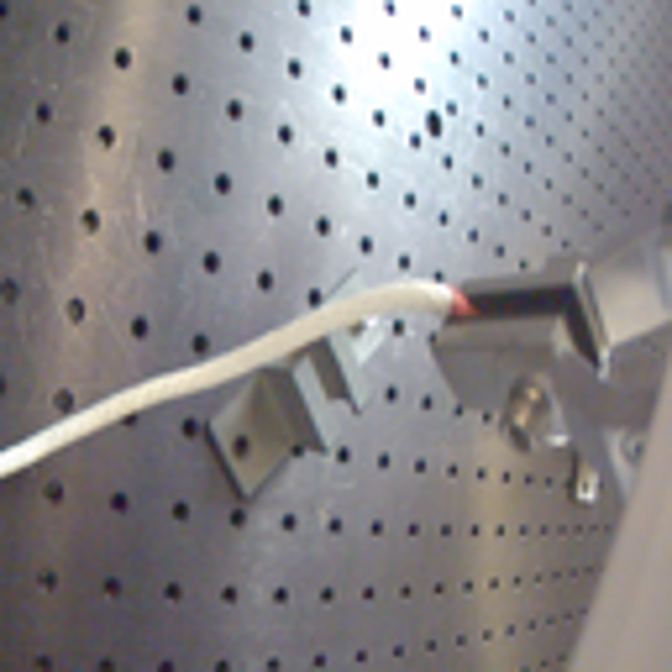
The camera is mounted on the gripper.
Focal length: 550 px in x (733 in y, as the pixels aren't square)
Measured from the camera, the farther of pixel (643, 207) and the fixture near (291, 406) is pixel (643, 207).
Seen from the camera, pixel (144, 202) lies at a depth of 7.7 in.
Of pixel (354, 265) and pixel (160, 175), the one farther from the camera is pixel (354, 265).
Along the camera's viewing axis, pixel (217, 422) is 8.3 in out.
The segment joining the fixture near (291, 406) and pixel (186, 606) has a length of 2.9 in.
